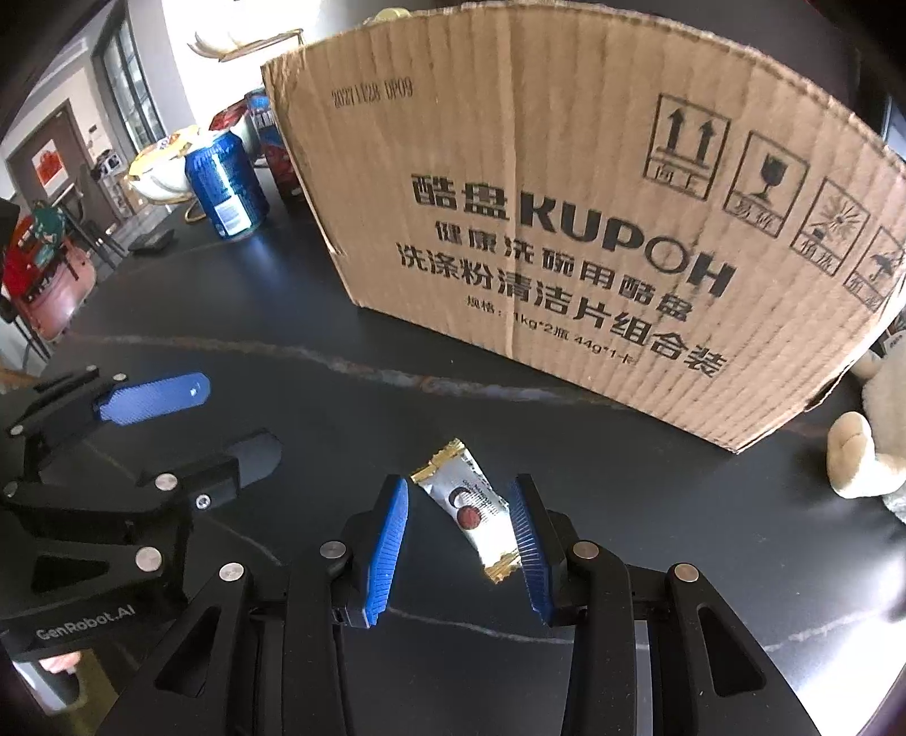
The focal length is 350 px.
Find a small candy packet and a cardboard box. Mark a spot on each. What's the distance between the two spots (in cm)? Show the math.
Small candy packet: pixel (451, 479), depth ≈ 13.4 cm
Cardboard box: pixel (621, 202), depth ≈ 7.4 cm
Difference in the image plane ≈ 9.5 cm
Depth difference = 13.4 - 7.4 = 6.0 cm
Straight-line distance = √(difference in the image plane² + depth difference²) = √(9.5² + 6.0²) = 11.2 cm
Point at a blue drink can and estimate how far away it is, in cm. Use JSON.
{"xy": [221, 177], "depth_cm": 21.6}
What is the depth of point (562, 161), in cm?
7.2
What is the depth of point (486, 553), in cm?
12.0
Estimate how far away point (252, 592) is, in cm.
6.1
